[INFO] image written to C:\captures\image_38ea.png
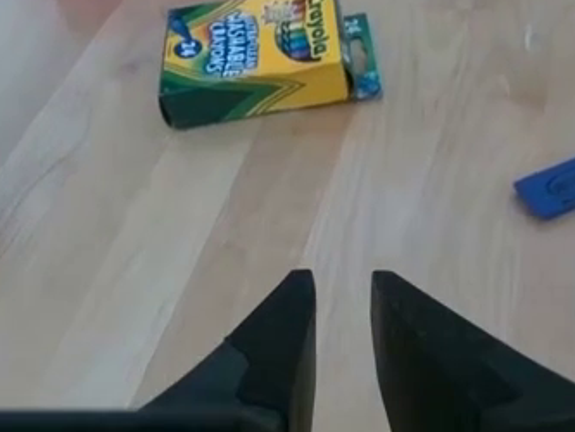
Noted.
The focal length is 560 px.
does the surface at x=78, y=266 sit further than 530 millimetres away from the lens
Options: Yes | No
No
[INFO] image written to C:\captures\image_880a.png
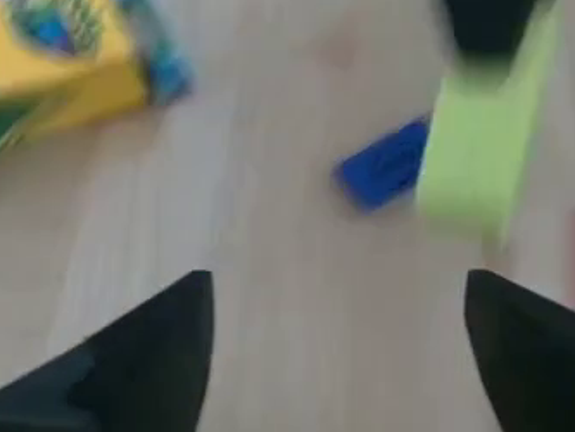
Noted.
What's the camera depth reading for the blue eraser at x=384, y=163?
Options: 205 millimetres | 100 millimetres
205 millimetres
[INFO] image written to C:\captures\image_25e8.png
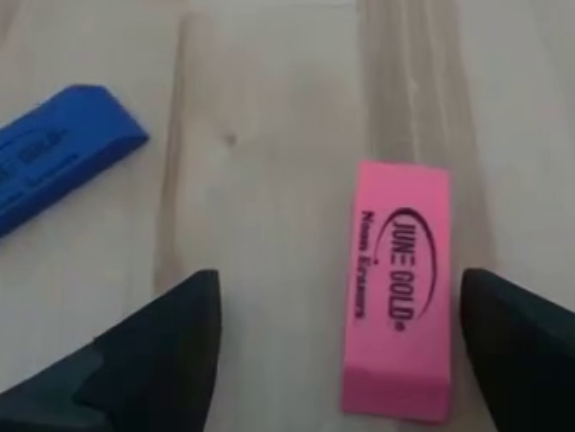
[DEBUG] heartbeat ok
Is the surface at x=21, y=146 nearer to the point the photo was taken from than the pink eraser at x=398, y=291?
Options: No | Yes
No
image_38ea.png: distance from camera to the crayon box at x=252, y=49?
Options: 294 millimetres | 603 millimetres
294 millimetres
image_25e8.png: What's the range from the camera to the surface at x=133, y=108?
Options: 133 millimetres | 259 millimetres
133 millimetres
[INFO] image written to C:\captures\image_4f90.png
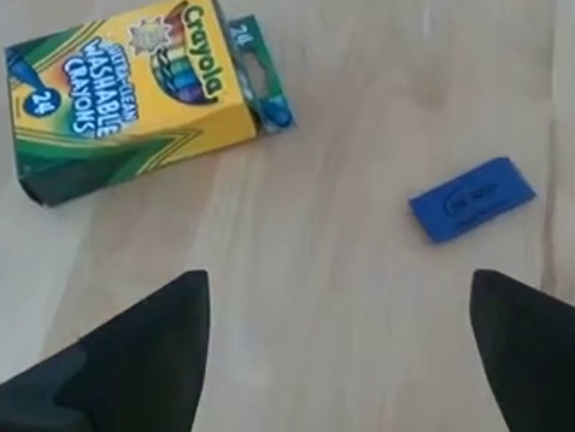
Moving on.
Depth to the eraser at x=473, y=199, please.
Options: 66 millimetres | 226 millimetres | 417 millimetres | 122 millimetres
226 millimetres
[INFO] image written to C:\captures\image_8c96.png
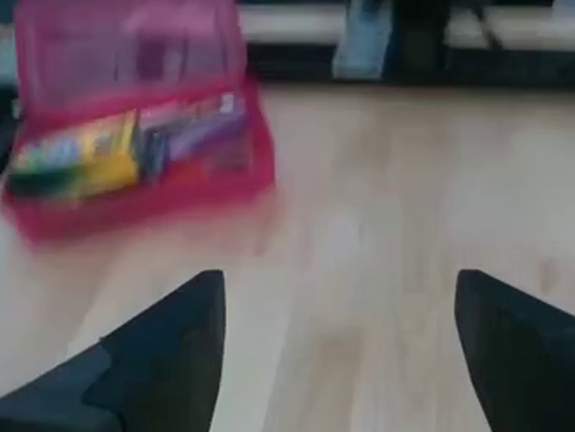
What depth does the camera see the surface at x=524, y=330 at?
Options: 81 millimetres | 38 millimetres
81 millimetres
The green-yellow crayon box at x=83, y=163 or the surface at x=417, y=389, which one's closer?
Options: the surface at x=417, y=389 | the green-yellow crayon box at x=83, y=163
the surface at x=417, y=389
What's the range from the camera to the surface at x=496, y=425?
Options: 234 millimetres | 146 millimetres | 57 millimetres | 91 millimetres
91 millimetres
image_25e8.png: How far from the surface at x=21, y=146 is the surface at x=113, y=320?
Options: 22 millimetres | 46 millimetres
46 millimetres
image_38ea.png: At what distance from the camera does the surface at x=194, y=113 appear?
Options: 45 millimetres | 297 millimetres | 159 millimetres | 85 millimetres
297 millimetres
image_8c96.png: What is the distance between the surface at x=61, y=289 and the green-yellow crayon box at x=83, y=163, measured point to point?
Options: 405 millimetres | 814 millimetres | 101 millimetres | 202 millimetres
101 millimetres
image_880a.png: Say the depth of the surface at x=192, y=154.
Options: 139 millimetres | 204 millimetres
204 millimetres
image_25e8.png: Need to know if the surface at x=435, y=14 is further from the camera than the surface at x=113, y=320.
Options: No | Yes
Yes
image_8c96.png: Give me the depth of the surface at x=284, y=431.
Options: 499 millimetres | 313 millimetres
313 millimetres
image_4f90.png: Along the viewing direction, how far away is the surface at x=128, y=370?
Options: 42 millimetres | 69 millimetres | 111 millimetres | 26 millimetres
69 millimetres
